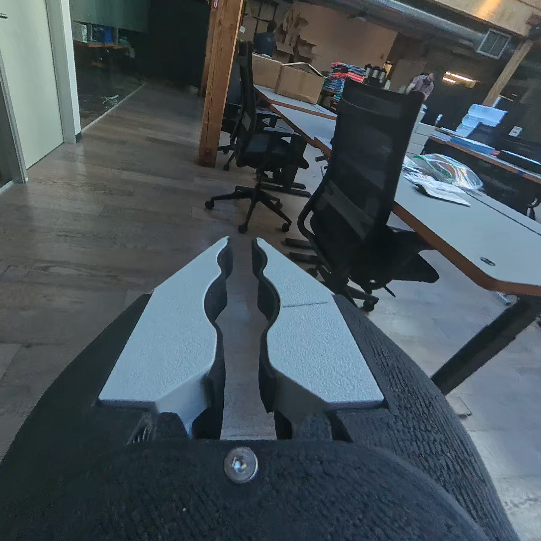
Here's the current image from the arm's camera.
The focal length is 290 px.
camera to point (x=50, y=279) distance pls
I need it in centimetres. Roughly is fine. about 124 centimetres
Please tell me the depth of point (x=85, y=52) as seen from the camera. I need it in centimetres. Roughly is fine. about 281 centimetres
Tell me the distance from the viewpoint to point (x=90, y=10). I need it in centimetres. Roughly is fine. about 270 centimetres
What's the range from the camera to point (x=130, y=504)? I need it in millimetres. about 44 millimetres
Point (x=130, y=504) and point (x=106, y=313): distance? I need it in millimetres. about 1357 millimetres
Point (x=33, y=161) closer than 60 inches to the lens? no
